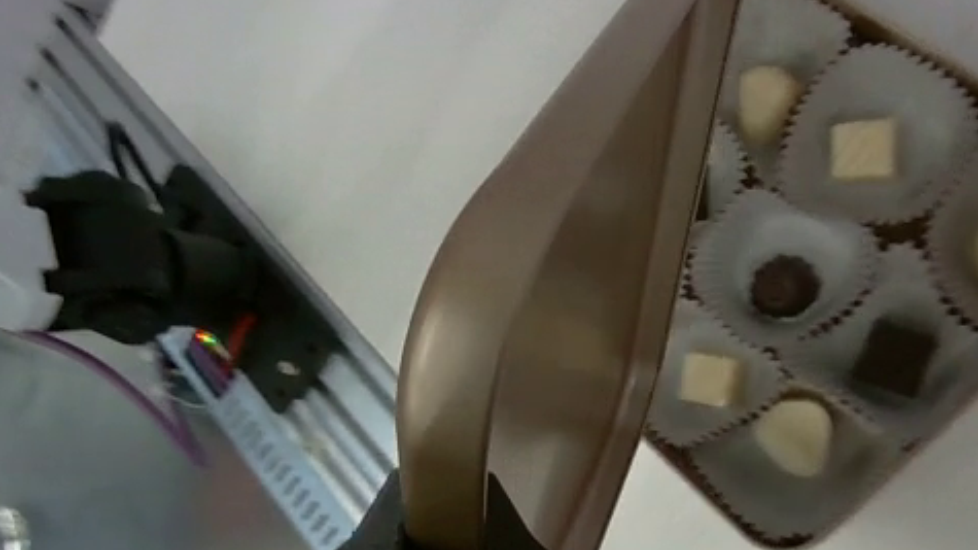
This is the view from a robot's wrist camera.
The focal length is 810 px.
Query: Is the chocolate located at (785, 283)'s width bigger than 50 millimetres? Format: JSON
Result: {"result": false}
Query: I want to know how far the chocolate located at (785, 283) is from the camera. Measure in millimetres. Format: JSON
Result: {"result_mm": 355}
